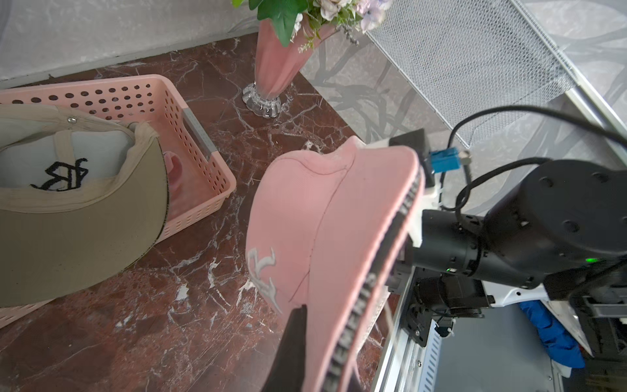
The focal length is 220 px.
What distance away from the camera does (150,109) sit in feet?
1.213

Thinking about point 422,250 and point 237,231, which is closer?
point 422,250

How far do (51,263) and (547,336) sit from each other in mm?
1053

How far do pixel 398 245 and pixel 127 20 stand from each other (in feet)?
1.924

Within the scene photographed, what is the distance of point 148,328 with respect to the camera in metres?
0.281

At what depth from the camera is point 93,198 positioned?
231 millimetres

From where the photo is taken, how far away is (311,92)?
63.9cm

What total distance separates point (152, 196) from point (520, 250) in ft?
1.082

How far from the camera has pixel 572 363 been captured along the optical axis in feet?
1.978

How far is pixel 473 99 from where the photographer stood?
1.686ft

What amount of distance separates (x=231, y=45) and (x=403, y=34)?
1.400ft

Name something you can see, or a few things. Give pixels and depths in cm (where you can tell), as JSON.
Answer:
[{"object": "pink crown", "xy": [306, 220]}, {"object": "pink perforated basket", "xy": [187, 113], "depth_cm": 33.5}, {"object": "khaki cap", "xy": [78, 203], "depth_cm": 22.3}]

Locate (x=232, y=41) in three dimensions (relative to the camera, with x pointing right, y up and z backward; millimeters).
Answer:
(-207, 371, -567)

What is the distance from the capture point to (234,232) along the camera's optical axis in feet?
1.246

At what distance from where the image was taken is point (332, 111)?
2.126 ft

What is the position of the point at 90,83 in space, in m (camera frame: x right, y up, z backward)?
(-0.293, 0.139, -0.290)

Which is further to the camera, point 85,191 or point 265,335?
point 265,335
